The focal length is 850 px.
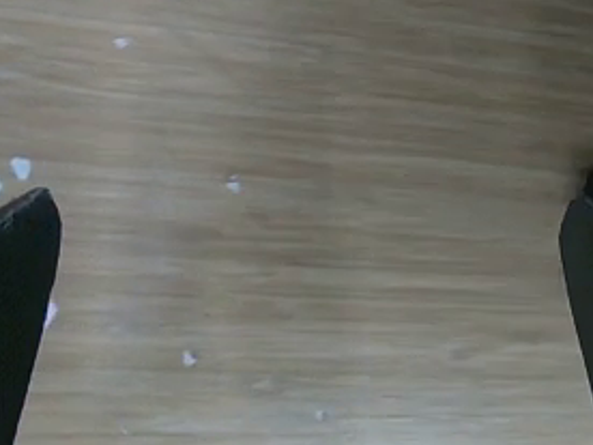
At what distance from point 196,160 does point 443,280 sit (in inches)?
3.65

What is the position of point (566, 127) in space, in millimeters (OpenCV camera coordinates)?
(102, -36, 312)

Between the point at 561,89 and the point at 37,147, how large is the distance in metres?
0.190

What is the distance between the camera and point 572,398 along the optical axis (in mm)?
295

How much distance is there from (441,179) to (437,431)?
84 mm

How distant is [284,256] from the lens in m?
0.277

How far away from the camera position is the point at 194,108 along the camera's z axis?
0.276 metres

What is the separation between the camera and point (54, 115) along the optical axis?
0.869 feet

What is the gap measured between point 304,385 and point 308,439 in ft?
0.053

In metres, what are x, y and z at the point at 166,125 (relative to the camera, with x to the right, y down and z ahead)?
(-0.042, -0.032, 0.273)

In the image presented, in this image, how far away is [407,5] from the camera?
0.303m

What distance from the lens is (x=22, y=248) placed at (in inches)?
5.35

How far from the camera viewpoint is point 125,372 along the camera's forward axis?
0.259 metres

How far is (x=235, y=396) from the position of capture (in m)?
0.267

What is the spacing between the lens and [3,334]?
0.130 m

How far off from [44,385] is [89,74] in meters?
0.095

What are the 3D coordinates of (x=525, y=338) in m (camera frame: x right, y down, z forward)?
(0.079, 0.039, 0.294)
